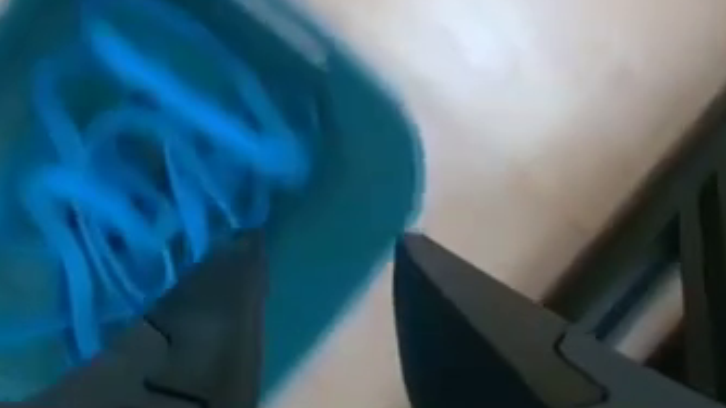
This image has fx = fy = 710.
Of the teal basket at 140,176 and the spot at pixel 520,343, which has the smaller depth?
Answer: It looks like the spot at pixel 520,343 is nearer.
